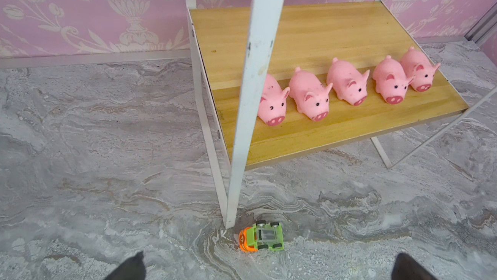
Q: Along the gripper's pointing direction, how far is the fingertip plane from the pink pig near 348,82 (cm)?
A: 18.1
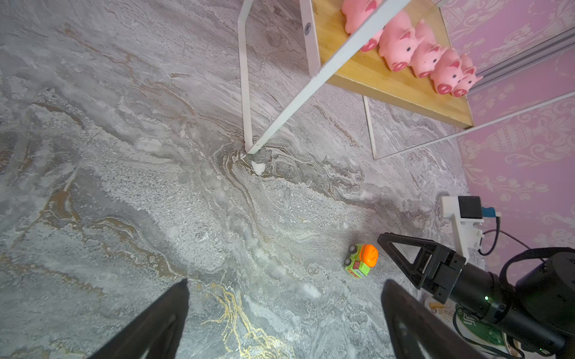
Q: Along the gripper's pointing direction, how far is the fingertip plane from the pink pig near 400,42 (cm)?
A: 14.1
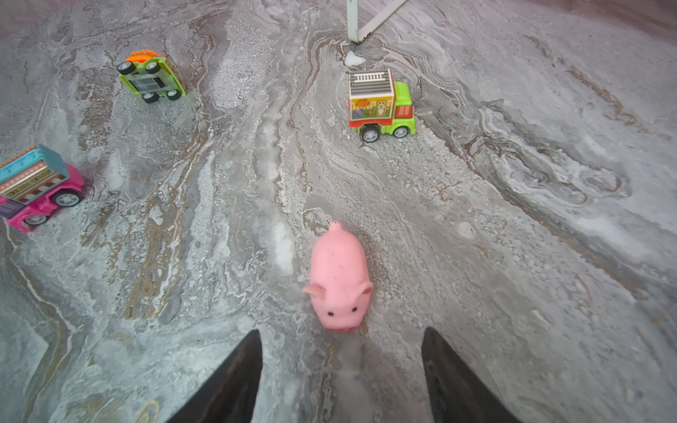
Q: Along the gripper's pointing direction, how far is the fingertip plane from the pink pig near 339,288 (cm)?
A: 2.4
